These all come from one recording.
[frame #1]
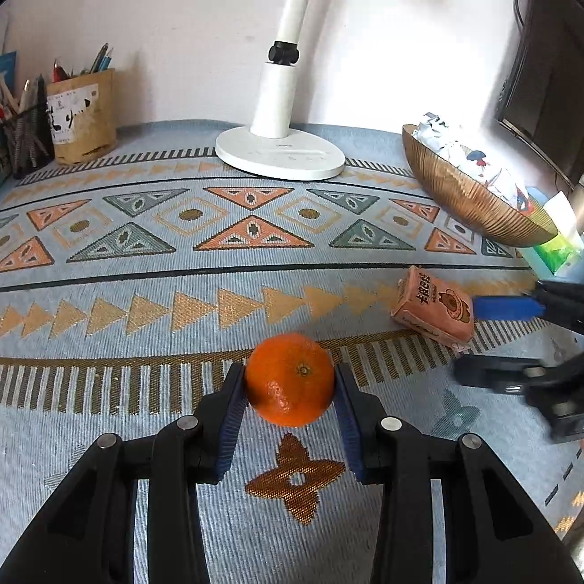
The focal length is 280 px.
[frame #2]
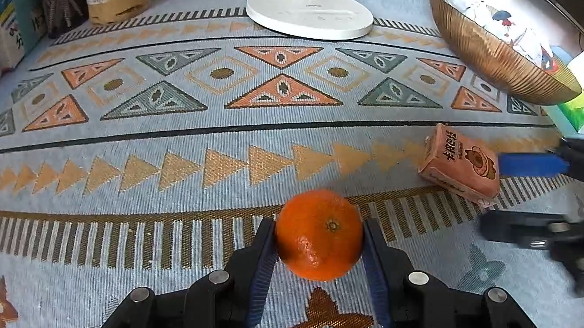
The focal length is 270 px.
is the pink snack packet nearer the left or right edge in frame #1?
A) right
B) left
A
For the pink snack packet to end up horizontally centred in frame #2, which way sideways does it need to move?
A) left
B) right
A
